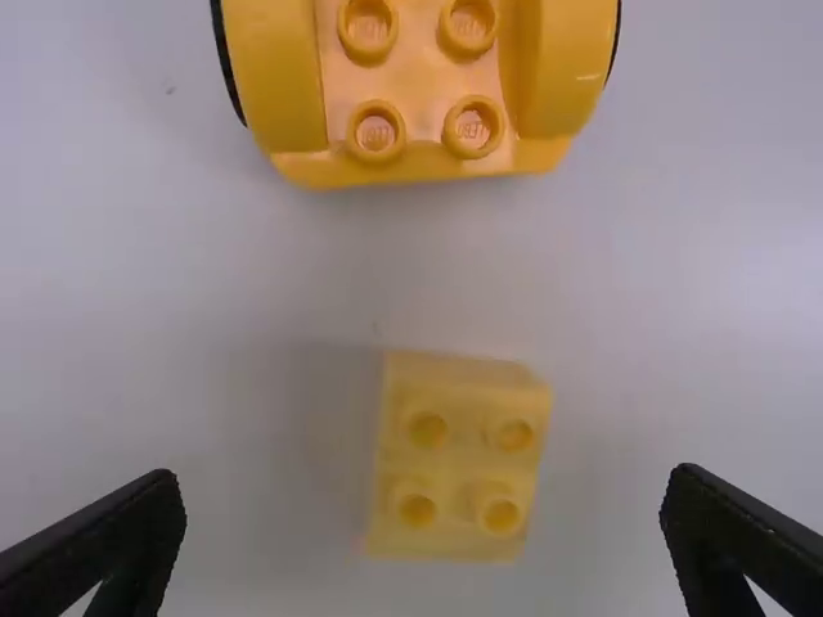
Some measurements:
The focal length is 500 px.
**Question:** Tell me if the pale yellow four-stud brick at (457,459) is wider than 5 cm.
A: No B: Yes
**Answer:** A

**Question:** What's the depth to the pale yellow four-stud brick at (457,459)?
A: 9.5 cm B: 15.8 cm
**Answer:** A

